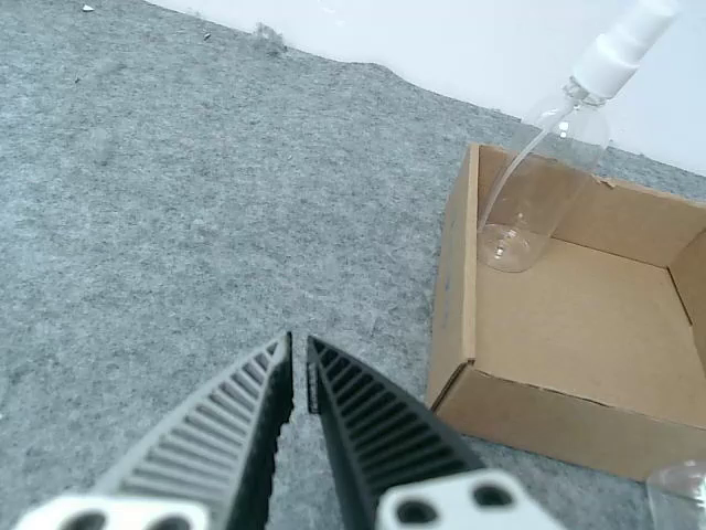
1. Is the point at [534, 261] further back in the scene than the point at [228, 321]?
Yes
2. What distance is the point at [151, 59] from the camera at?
Approx. 0.413 m
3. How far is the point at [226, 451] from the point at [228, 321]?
Approx. 0.168 m
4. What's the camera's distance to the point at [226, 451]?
Approx. 0.089 m
